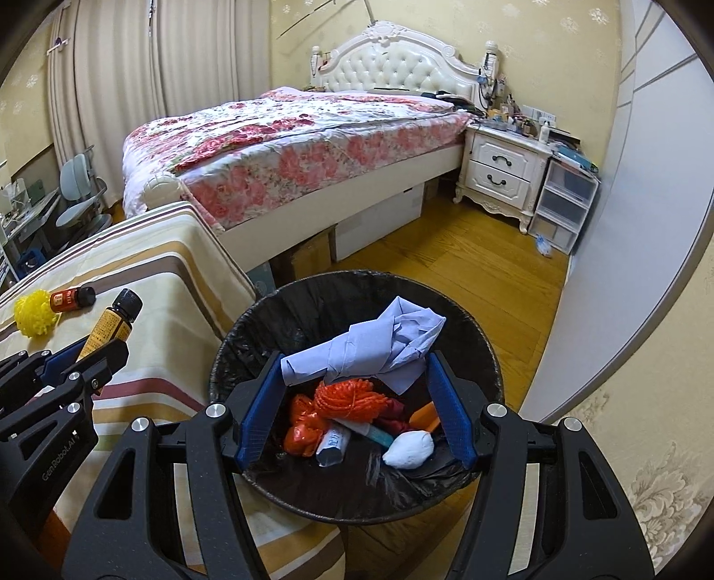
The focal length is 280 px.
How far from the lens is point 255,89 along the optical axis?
2.304 metres

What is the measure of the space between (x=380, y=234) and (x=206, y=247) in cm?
106.8

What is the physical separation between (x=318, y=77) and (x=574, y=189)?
251.0 cm

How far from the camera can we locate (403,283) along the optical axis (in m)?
0.315

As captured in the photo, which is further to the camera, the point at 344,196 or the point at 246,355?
the point at 344,196

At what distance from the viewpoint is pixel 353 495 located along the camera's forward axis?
0.578 ft

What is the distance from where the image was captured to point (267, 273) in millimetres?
916

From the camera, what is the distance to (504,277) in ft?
3.788

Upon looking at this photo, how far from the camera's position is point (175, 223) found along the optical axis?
0.978 feet

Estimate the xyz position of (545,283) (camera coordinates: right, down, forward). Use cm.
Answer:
(92.2, -2.6, 112.4)

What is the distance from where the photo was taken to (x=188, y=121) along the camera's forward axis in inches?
54.03

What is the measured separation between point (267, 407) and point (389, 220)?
1.301 metres

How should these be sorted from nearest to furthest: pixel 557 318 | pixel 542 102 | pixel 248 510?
pixel 248 510
pixel 557 318
pixel 542 102

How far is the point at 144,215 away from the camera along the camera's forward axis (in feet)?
1.071

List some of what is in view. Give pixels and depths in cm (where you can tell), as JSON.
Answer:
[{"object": "bin", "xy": [487, 357], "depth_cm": 24.0}, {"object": "white wad", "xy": [411, 451], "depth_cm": 25.6}, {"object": "crumpled pale-blue paper", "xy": [379, 353], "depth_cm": 10.6}, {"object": "grey wardrobe door", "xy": [625, 246]}]

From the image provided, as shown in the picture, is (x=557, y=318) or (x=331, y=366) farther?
(x=557, y=318)

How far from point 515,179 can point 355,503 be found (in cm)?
164.8

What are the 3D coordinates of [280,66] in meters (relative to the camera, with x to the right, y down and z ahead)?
(-0.899, -2.556, 2.311)
